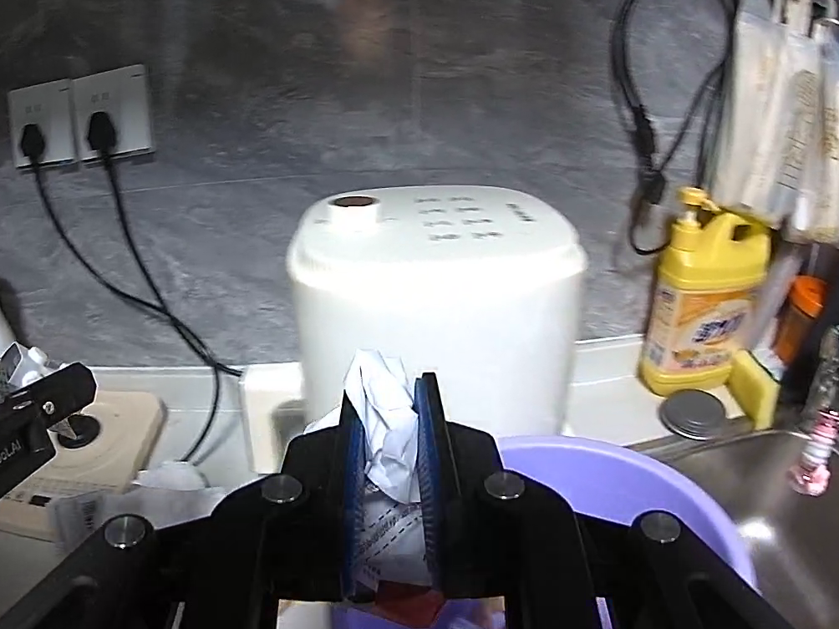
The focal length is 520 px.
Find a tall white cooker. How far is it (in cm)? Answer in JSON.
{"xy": [436, 301], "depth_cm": 28.7}
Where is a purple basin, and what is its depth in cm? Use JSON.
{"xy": [678, 490], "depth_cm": 21.8}
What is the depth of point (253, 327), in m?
0.543
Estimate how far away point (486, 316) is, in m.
0.292
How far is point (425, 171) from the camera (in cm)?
49.6
